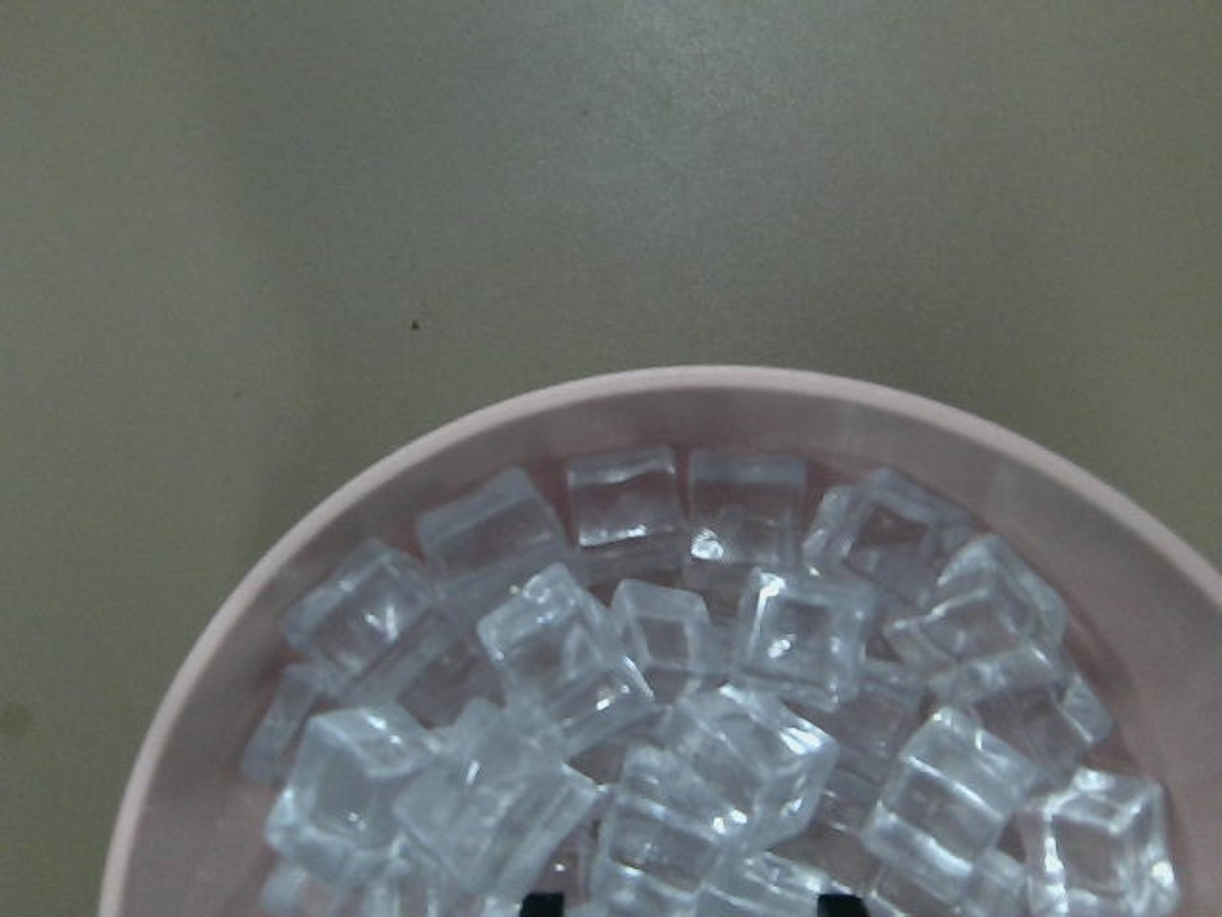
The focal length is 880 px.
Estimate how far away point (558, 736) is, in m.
0.186
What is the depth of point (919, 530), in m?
0.199
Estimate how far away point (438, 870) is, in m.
0.180
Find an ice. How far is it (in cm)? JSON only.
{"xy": [1096, 831], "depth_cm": 17.9}
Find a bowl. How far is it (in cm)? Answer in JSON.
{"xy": [188, 858], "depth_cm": 19.6}
